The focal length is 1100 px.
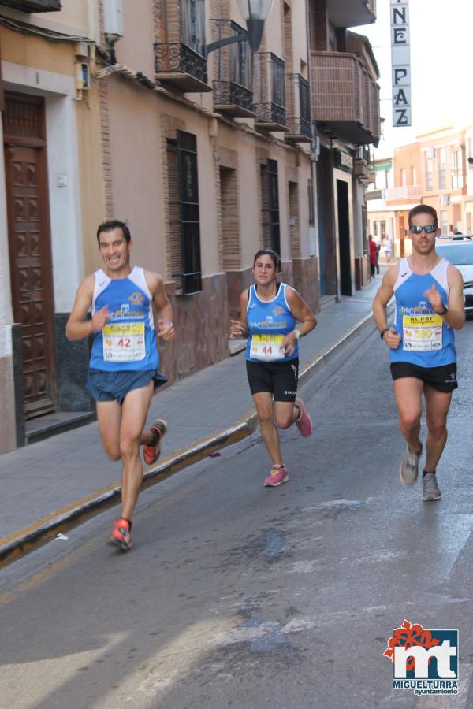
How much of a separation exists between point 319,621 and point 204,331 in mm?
11440

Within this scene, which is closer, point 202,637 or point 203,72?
point 202,637

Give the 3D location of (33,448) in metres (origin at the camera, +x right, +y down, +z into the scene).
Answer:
(-1.81, 0.84, 9.81)

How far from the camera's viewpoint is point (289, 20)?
23.9 meters

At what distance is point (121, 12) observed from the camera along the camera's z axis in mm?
12008

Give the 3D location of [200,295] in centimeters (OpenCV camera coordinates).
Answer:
(-52, -84, 1584)

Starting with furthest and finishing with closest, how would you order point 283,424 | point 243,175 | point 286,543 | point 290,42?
point 290,42, point 243,175, point 283,424, point 286,543

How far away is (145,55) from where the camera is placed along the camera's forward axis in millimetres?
13562

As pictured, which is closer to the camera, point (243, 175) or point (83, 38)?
point (83, 38)

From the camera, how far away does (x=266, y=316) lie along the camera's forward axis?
8031mm

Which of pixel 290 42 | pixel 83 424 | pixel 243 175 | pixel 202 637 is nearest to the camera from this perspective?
pixel 202 637

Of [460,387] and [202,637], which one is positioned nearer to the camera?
[202,637]

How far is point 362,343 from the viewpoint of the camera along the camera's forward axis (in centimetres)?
2002

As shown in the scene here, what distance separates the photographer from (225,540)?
21.2ft

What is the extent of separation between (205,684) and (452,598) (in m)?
1.34

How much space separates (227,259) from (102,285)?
12546 mm

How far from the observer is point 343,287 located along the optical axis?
33375 mm

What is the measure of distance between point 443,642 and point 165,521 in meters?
3.18

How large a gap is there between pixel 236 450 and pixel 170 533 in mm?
3291

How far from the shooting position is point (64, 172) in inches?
438

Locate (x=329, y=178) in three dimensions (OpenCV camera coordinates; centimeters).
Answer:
(265, -501, 3131)

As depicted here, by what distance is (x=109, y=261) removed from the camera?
6480mm

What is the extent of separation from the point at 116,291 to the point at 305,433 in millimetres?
2862
